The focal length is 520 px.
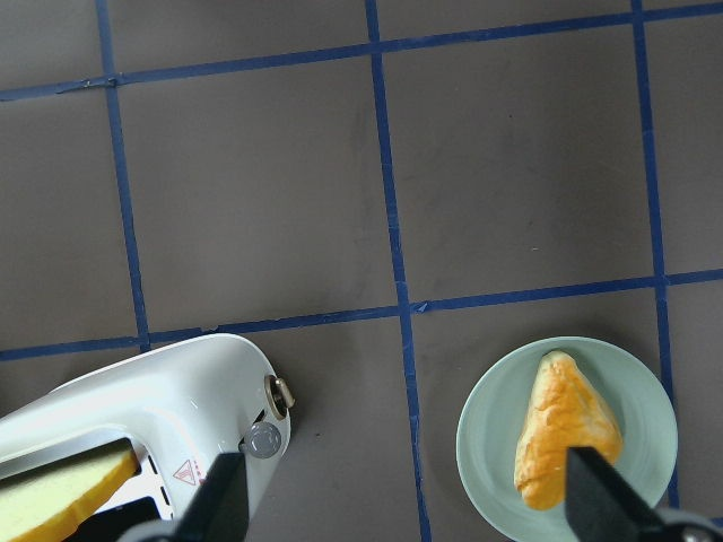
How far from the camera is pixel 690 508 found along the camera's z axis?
500 millimetres

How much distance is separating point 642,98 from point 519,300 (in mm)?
215

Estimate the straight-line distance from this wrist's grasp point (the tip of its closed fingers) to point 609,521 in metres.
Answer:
0.060

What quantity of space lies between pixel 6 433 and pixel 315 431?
250 millimetres

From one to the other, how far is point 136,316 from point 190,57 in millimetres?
245

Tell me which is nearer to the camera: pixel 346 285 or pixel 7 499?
pixel 7 499

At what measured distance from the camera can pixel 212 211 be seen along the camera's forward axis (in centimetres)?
48.3

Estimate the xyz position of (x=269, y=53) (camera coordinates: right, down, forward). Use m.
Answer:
(-0.089, -0.194, 0.473)

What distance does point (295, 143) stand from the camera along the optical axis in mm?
479

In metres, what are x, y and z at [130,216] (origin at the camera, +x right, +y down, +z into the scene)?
(-0.220, -0.048, 0.483)

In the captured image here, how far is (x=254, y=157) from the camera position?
0.480 metres

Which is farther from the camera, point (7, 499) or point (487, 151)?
point (487, 151)

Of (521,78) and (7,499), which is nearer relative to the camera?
(7,499)

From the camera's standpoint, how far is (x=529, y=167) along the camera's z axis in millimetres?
479

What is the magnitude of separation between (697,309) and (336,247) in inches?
13.49

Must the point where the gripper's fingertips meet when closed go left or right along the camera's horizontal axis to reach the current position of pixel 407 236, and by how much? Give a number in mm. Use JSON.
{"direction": "right", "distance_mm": 25}

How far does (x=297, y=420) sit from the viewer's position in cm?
49.7

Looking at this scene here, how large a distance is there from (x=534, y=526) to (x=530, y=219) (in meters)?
0.288

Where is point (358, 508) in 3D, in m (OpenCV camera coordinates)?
(-0.009, 0.233, 0.502)

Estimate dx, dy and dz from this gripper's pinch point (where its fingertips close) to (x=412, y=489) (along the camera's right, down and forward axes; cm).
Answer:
(3.2, 15.3, 34.1)

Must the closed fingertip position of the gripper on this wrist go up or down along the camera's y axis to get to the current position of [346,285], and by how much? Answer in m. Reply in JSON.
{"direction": "up", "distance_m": 0.044}

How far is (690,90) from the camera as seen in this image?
1.549 feet

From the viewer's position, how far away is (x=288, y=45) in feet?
1.549

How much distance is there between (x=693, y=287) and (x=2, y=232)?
64.6 centimetres

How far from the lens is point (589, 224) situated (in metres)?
0.482
